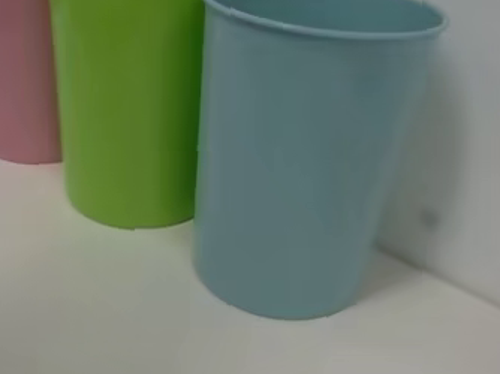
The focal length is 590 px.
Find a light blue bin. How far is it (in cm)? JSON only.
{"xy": [304, 115], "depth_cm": 36.4}
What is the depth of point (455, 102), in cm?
45.8
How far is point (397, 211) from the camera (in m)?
0.529
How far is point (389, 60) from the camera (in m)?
0.342
